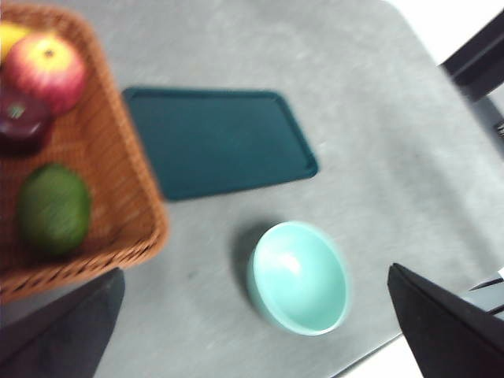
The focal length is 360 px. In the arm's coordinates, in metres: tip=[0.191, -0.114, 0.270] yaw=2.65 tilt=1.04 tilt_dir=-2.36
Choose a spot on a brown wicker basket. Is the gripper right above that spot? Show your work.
Brown wicker basket: at (130, 169)
Where the gripper would land: (130, 374)
Offset right in the picture ≈ -0.044 m
Offset up in the picture ≈ 0.164 m
Picture right, in the arm's axes = (cos(yaw), sin(yaw)) = (cos(2.65), sin(2.65)) = (-0.882, 0.472)
Picture up, in the arm's axes = (-sin(yaw), cos(yaw)) = (-0.472, -0.882)
Move = offset right × picture right + offset up × picture up = -0.044 × (-0.882, 0.472) + 0.164 × (-0.472, -0.882) = (-0.039, -0.165) m
Goal = tip + move = (0.191, -0.114) + (-0.039, -0.165) = (0.152, -0.279) m
Length of the move = √((-0.039)² + (-0.165)²) = 0.170 m
Lined up (within 0.02 m)? 0.170 ≥ 0.02, so no
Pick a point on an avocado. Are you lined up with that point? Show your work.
Avocado: at (53, 209)
Where the gripper would land: (130, 374)
Offset right in the picture ≈ -0.092 m
Offset up in the picture ≈ 0.106 m
Picture right, in the arm's axes = (cos(yaw), sin(yaw)) = (cos(2.65), sin(2.65)) = (-0.882, 0.472)
Picture up, in the arm's axes = (-sin(yaw), cos(yaw)) = (-0.472, -0.882)
Move = offset right × picture right + offset up × picture up = -0.092 × (-0.882, 0.472) + 0.106 × (-0.472, -0.882) = (0.031, -0.137) m
Goal = tip + move = (0.191, -0.114) + (0.031, -0.137) = (0.222, -0.251) m
Length of the move = √(0.031² + (-0.137)²) = 0.140 m
Lined up (within 0.02 m)? 0.140 ≥ 0.02, so no
